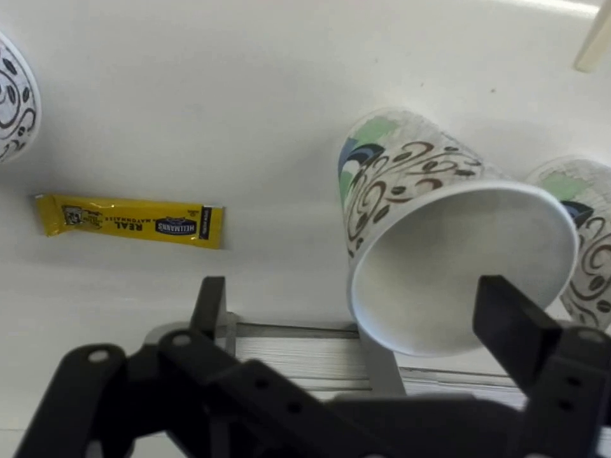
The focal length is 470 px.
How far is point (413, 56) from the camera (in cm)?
24.5
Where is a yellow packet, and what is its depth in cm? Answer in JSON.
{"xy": [165, 221], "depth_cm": 29.2}
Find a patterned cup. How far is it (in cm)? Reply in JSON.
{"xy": [419, 186], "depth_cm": 16.7}
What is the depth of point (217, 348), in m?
0.106
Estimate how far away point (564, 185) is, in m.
0.262
